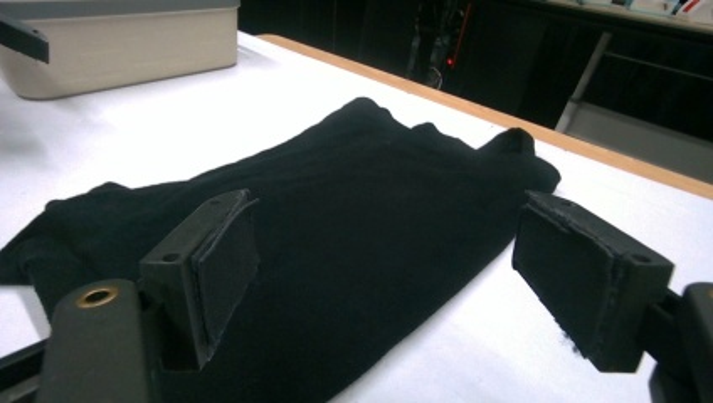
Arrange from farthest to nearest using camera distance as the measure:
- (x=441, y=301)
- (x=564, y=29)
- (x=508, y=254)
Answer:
(x=564, y=29) → (x=508, y=254) → (x=441, y=301)

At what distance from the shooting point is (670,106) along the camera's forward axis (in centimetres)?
132.1

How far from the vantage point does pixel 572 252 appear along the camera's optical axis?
0.264 ft

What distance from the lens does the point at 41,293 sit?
0.586 ft

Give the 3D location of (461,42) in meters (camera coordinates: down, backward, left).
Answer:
(-0.849, -1.949, -0.565)

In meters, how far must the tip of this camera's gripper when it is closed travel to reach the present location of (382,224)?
0.138

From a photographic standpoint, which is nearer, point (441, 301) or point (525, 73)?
point (441, 301)

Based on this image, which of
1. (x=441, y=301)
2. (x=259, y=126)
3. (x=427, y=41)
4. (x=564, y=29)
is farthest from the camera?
(x=427, y=41)

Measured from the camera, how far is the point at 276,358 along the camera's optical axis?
168mm

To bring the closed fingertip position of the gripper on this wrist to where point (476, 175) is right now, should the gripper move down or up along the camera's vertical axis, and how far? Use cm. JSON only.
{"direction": "up", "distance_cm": 2.8}

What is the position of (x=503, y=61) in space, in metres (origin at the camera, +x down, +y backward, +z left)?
(-0.638, -1.657, -0.672)

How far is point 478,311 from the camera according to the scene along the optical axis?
0.673 feet

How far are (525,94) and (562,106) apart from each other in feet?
0.498

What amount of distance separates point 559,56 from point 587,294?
5.353 ft

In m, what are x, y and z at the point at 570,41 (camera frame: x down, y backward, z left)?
(-0.604, -1.366, -0.809)

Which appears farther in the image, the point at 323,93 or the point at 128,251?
the point at 323,93

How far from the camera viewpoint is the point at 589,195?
12.52 inches

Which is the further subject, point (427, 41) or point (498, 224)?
point (427, 41)

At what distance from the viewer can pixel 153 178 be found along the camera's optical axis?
0.901ft

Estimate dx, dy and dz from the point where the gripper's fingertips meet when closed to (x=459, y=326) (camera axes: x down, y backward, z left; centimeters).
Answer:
(6.1, -8.3, -4.7)

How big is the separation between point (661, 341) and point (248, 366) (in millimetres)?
151

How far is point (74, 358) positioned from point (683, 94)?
176.8 centimetres

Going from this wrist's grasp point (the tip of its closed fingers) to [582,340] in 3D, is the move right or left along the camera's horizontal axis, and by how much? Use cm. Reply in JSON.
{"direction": "right", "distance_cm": 4.0}

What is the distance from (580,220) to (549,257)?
1.2 cm

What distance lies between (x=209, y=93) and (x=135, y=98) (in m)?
0.075

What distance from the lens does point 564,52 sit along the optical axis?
1397 millimetres

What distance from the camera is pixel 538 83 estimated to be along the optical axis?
4.884ft
